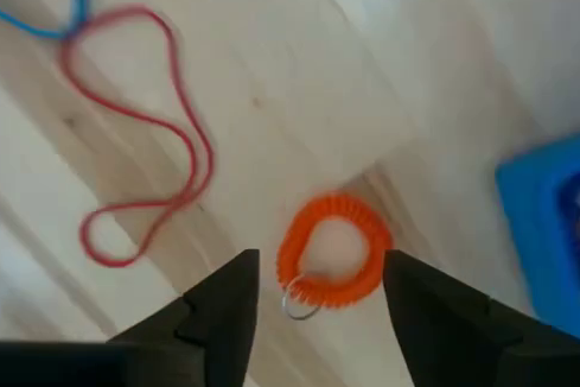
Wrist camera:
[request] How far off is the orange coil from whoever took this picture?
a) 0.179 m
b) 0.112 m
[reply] a)
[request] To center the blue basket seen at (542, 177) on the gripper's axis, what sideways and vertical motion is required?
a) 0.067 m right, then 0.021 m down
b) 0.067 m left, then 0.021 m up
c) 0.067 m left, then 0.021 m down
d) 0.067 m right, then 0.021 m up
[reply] d)
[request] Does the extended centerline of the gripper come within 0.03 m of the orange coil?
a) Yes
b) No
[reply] b)
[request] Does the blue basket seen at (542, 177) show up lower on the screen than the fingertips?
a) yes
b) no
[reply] b)
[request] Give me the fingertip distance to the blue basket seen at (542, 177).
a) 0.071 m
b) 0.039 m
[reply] a)
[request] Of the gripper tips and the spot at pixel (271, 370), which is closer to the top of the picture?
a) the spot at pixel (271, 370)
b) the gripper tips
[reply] b)
